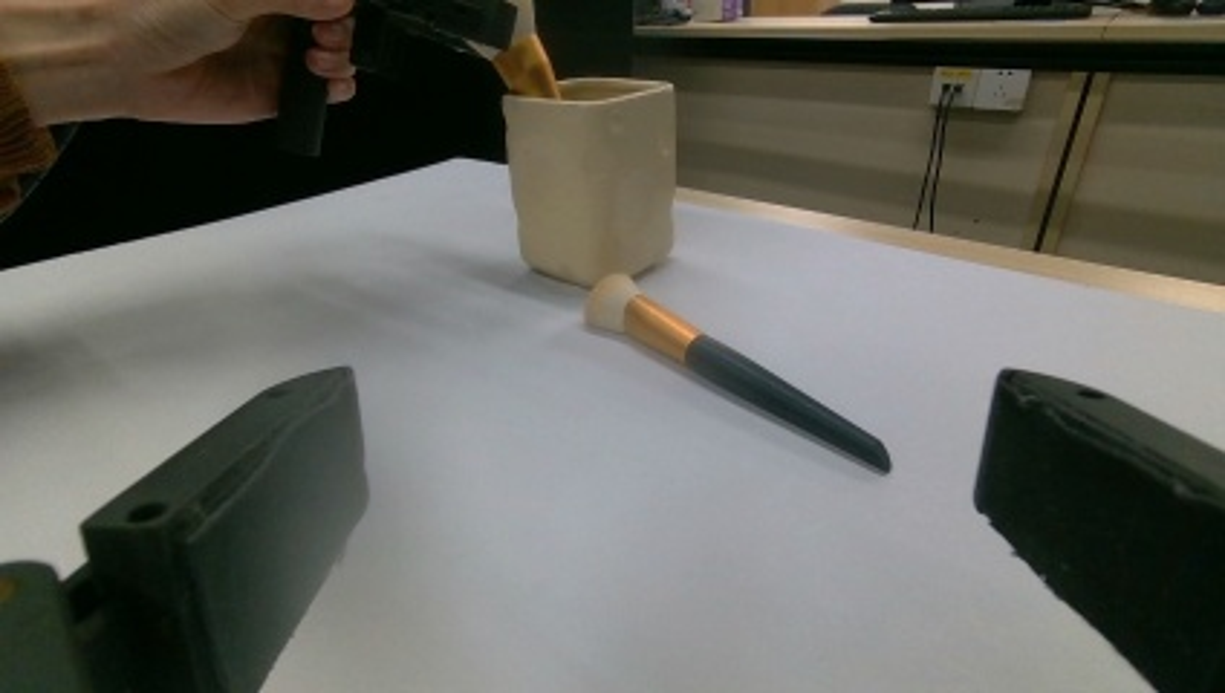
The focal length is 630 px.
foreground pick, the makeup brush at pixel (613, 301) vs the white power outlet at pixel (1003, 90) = The makeup brush
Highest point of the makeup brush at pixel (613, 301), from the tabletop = 0.022 metres
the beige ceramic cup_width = 0.096 metres
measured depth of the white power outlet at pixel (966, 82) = 1.251 metres
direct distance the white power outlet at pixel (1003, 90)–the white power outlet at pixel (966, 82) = 0.071 metres
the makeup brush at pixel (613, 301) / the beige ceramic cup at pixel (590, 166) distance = 0.075 metres
